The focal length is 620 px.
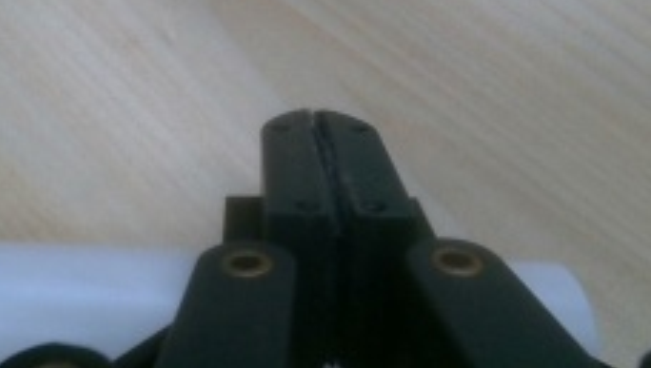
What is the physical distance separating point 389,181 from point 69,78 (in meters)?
0.083

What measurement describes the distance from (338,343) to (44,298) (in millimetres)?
41

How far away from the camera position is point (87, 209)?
0.407 feet

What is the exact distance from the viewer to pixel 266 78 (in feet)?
0.459

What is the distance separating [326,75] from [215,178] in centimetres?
3.6

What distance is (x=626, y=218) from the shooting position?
0.144 metres

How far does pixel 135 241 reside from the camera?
0.124 meters

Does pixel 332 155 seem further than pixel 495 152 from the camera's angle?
No

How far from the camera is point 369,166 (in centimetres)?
8.9

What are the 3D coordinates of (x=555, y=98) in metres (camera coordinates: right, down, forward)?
(0.053, -0.021, 0.151)

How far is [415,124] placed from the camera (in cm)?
14.3

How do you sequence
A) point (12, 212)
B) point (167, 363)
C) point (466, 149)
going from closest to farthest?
point (167, 363), point (12, 212), point (466, 149)

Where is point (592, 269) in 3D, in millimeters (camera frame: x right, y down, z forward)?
(55, 17, 140)

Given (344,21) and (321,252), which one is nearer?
(321,252)

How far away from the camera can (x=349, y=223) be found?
0.080 m

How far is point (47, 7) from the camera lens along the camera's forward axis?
136 millimetres

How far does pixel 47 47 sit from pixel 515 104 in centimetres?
10.9

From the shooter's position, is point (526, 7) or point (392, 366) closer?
point (392, 366)

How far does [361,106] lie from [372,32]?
0.020 meters

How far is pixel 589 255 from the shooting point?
0.460 feet

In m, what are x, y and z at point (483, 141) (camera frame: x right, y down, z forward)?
(0.035, -0.010, 0.144)

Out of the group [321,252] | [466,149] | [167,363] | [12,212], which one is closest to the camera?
[167,363]

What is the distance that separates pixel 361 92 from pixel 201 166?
41mm
